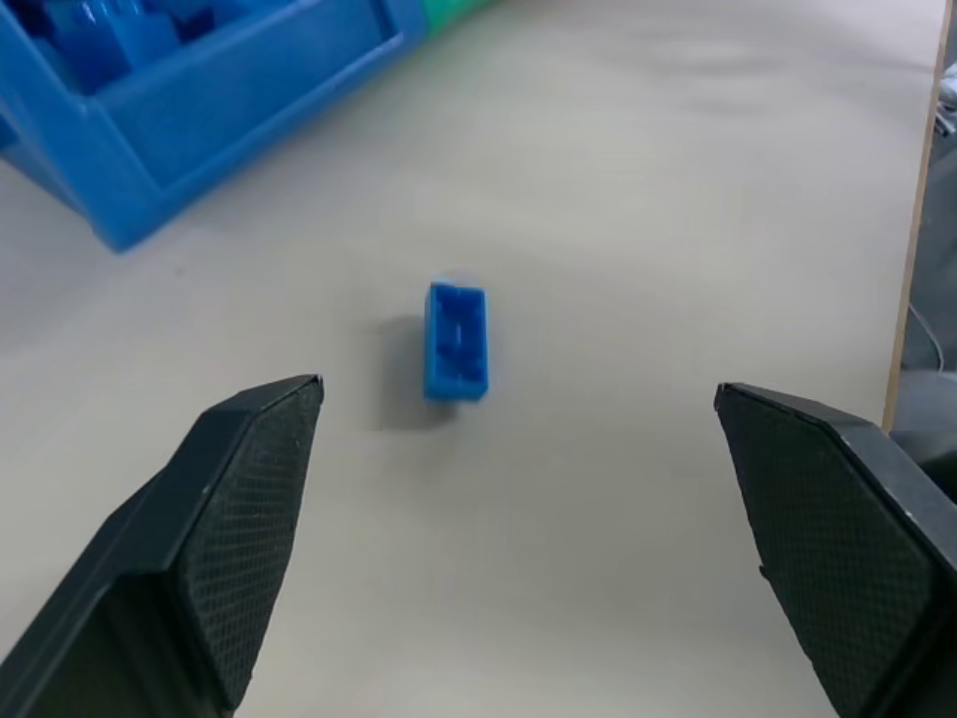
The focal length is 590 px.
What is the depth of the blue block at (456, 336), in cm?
17.2
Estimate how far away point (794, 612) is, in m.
0.08
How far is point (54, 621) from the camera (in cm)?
5.3
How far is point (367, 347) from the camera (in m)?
0.17
